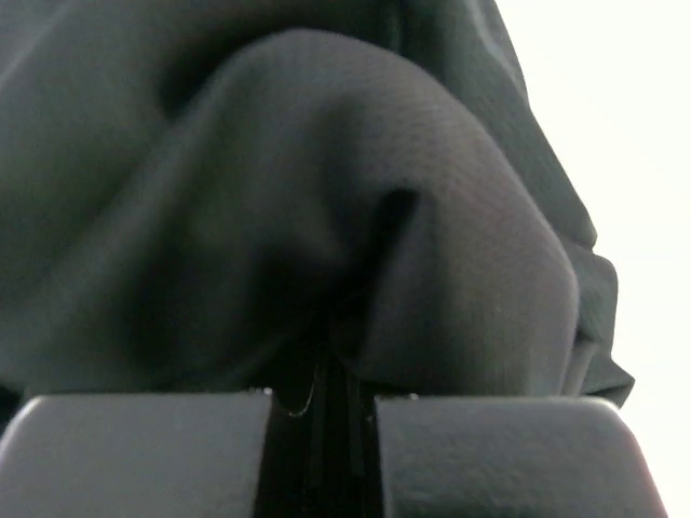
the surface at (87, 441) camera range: 3.1 cm
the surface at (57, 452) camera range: 3.0 cm
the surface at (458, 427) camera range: 3.6 cm
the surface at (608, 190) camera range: 20.4 cm
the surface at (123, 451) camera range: 3.0 cm
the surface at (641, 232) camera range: 20.8 cm
